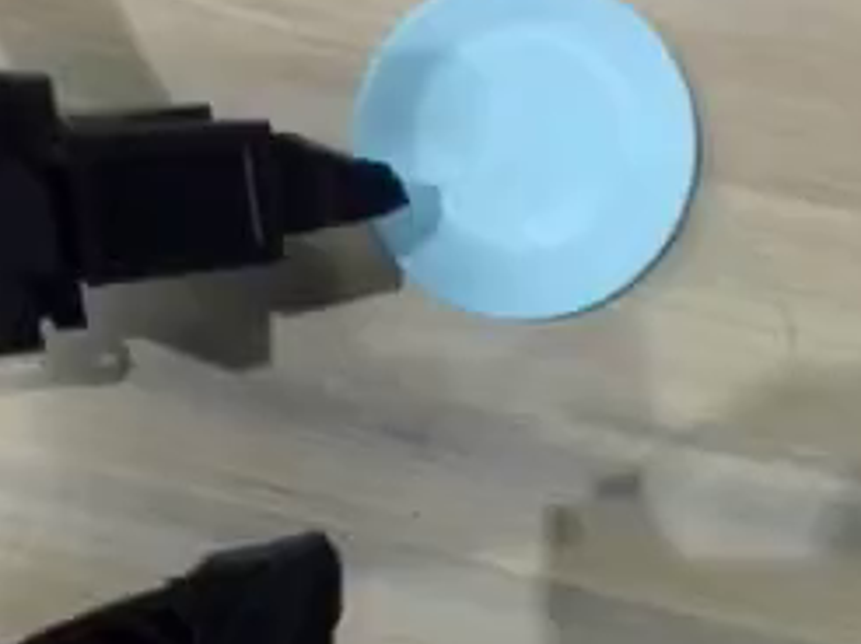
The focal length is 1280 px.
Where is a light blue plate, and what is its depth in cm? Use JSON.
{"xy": [523, 103], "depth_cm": 42.6}
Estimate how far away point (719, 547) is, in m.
0.437
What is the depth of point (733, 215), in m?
0.430
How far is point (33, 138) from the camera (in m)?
0.309
